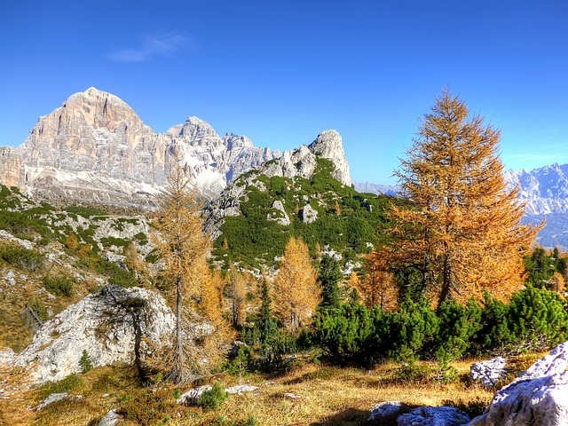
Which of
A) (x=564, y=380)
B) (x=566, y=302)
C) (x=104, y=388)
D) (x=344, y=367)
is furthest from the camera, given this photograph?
(x=104, y=388)

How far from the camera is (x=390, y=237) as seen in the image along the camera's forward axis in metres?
15.2

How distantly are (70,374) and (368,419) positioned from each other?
19452mm

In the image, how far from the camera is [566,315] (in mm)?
10117

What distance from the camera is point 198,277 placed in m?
14.9

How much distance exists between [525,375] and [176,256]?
13.1 meters

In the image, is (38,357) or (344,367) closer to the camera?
(344,367)

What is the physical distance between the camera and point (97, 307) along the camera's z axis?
2114cm

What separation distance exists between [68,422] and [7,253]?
27588 mm

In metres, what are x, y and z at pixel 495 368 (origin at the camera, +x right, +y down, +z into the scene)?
(5.82, 4.29, 8.28)

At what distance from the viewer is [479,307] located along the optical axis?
35.7 ft

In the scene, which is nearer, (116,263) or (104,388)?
(104,388)

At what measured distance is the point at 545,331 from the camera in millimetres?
9750

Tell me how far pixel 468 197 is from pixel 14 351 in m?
29.5

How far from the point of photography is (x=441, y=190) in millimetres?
13164

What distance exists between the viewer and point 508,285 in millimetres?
13539

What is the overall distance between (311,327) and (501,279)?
890 cm

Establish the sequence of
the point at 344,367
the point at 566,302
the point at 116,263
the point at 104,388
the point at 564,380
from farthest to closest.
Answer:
the point at 116,263, the point at 104,388, the point at 344,367, the point at 566,302, the point at 564,380

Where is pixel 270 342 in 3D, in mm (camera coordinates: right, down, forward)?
(-1210, 11356, 26469)

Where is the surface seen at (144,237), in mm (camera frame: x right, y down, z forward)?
(-34251, 5980, 73750)

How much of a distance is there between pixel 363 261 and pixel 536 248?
64.7m

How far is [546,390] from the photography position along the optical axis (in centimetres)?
337

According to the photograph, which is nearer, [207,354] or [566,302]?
[566,302]
